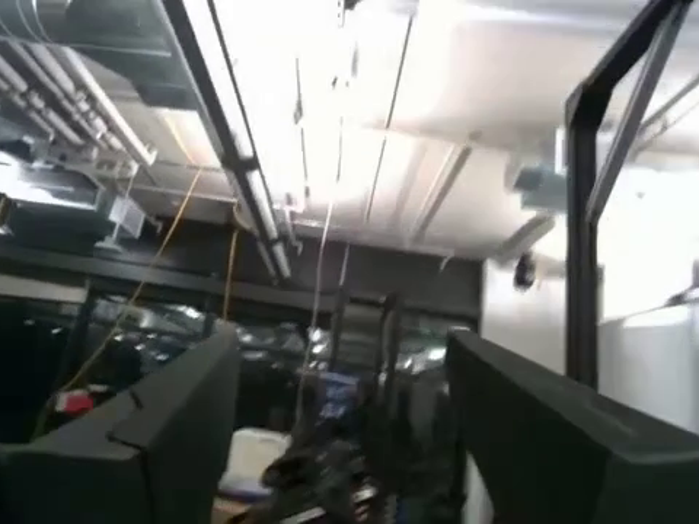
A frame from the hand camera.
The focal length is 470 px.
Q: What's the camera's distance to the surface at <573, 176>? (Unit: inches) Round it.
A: 33 inches.
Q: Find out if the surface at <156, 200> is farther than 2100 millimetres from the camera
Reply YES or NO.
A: YES.
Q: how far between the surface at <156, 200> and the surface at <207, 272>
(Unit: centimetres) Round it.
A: 95 centimetres.
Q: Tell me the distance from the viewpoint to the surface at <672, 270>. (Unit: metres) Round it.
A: 3.71 metres.
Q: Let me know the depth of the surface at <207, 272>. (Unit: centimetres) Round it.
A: 464 centimetres.
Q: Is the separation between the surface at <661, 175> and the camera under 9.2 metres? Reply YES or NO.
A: YES.
